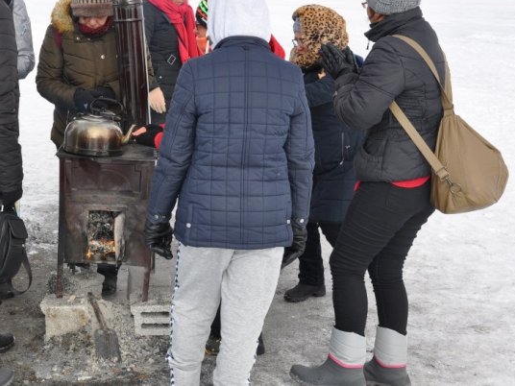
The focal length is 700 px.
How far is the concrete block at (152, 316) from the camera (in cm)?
398.8
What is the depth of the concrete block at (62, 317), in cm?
393.8
